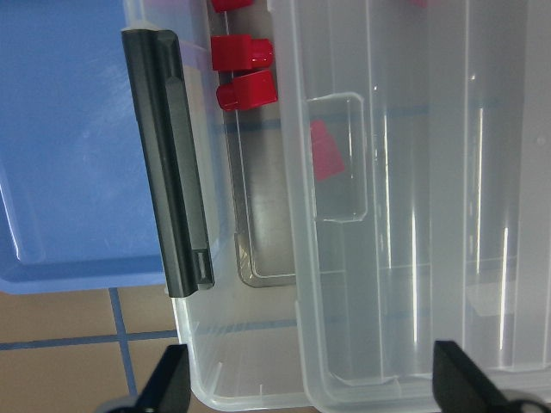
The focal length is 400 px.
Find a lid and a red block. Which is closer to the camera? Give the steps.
Lid: pixel (422, 238), depth ≈ 46.0 cm
Red block: pixel (251, 90), depth ≈ 38.3 cm
Comparison: 38.3 < 46.0
Closer to the camera: red block
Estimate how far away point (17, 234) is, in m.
0.45
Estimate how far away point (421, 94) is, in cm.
42.3
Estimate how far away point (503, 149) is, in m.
0.44
